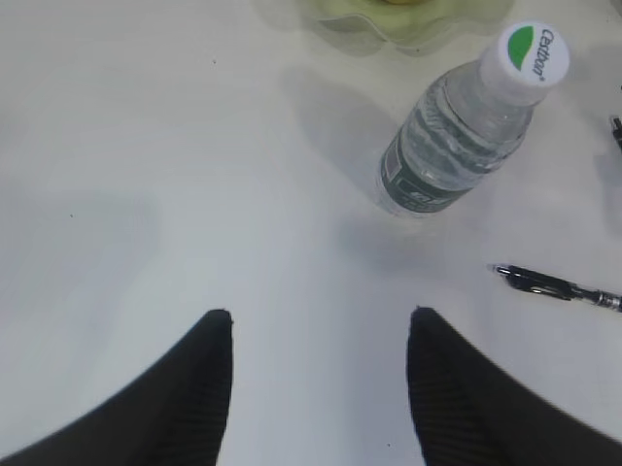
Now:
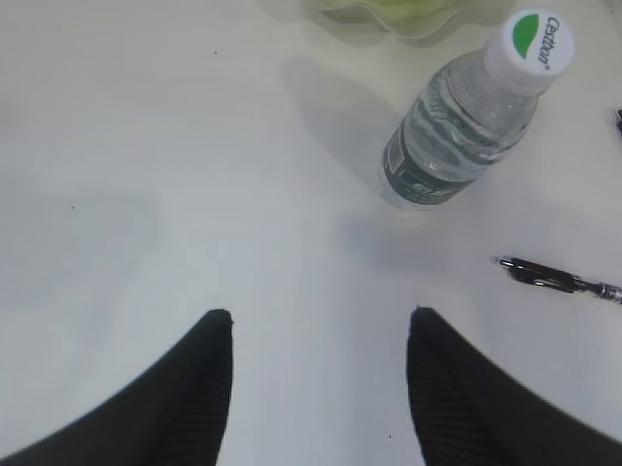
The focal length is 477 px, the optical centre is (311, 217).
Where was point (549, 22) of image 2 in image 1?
[544, 34]
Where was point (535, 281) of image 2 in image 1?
[532, 288]
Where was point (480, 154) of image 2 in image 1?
[477, 164]
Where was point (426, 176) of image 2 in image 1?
[423, 184]
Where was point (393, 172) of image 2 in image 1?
[390, 180]
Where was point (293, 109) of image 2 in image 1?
[291, 117]
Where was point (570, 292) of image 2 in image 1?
[568, 300]
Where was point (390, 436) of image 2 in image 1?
[388, 444]
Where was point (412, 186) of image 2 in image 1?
[410, 195]
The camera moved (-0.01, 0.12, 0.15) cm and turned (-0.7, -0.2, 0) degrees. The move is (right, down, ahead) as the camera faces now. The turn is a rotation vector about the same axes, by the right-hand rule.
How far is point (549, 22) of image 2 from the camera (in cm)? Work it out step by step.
Same point in image 1: (544, 34)
Lens distortion: small
Without the rotation = (544, 34) rotated by (0.7, 0.2, 0) degrees = (547, 27)
Parallax in y = 27 - 22 = 5 px, too small to triangulate
Depth ~ 19.3 cm
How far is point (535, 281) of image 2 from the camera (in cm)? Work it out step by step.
Same point in image 1: (532, 288)
Lens distortion: small
Without the rotation = (532, 288) rotated by (0.7, 0.2, 0) degrees = (534, 282)
Parallax in x = 534 - 535 = -1 px, too small to triangulate
Depth ~ 34.6 cm
